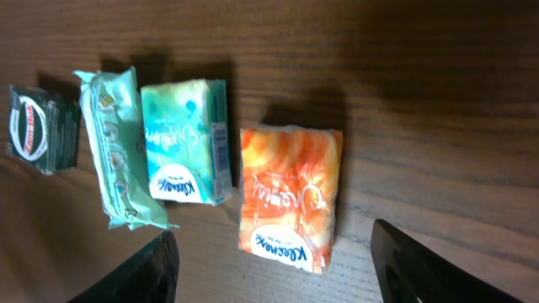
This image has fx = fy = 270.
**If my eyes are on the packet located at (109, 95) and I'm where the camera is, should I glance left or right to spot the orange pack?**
right

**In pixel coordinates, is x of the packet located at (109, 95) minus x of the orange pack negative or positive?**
negative

